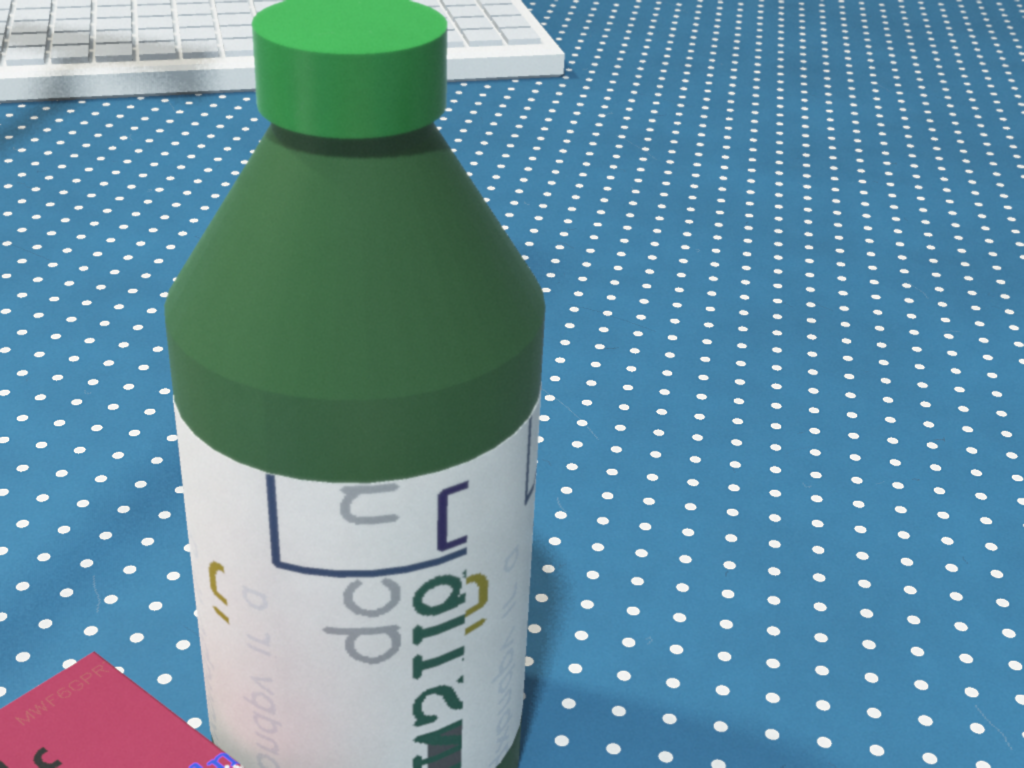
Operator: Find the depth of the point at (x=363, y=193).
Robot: Approx. 20.9 centimetres
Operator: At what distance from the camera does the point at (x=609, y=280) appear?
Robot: Approx. 48.3 centimetres
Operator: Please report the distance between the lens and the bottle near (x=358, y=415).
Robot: Approx. 21.0 centimetres
